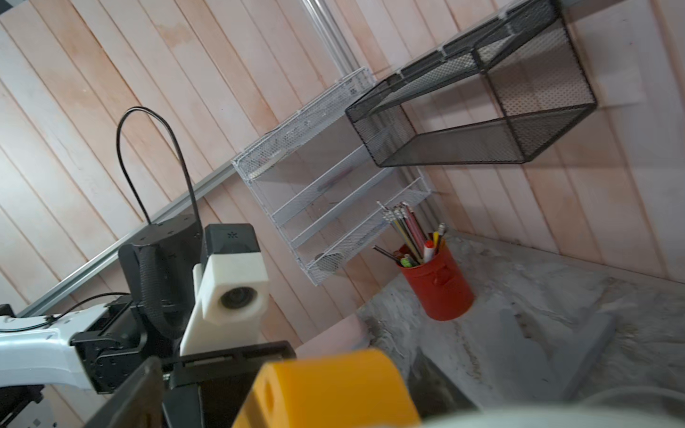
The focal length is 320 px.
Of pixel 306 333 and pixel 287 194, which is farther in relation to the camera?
pixel 306 333

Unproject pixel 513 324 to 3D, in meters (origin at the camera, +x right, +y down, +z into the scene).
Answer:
(0.249, 0.152, 0.536)

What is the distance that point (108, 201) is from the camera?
616 mm

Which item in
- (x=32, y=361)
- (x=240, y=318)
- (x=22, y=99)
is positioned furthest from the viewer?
(x=22, y=99)

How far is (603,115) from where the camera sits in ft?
1.48

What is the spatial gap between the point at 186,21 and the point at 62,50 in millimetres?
262

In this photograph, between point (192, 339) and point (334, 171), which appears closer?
point (192, 339)

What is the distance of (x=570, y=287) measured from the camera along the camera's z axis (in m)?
0.54

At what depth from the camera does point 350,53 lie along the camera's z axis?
0.76m

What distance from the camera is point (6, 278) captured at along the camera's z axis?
0.56 m

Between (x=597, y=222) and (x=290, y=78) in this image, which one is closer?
(x=597, y=222)

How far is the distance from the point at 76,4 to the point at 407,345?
0.91 meters

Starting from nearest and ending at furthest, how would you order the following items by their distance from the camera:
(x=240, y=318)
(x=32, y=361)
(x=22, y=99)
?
(x=240, y=318), (x=32, y=361), (x=22, y=99)

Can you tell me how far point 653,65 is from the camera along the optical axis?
384mm

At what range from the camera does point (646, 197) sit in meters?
0.47

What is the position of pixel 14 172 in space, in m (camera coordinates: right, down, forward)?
(-0.680, -0.079, 0.545)

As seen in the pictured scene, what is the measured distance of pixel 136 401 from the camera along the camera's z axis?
0.238 feet

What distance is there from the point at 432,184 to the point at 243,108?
488mm

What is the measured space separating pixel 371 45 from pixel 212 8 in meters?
0.36

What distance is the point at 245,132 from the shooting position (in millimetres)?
707

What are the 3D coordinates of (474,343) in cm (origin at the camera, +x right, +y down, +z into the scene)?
(19.6, 18.5, 54.4)

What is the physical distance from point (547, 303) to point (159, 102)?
79.3cm

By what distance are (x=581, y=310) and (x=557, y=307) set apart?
0.03 meters
